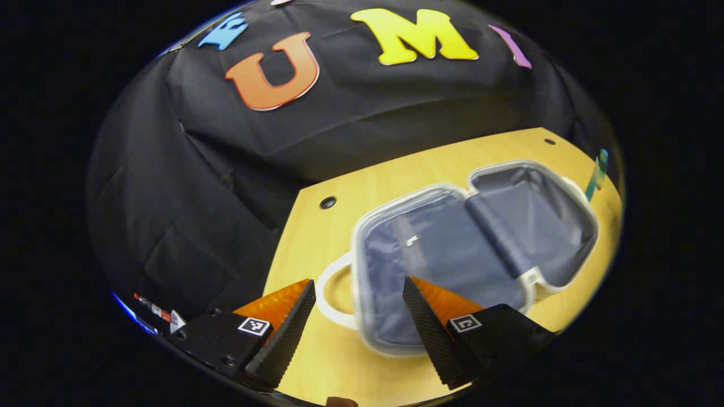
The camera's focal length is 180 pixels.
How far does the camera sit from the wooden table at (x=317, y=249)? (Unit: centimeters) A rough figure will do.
Approximately 38 centimeters
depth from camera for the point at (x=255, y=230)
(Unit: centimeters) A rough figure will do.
Approximately 64 centimeters
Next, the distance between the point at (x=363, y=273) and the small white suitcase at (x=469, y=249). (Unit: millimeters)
Approximately 160 millimeters
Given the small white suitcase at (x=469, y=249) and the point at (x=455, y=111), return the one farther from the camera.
The point at (x=455, y=111)
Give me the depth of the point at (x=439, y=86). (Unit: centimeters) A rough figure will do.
Approximately 39 centimeters
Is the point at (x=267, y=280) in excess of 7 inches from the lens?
Yes
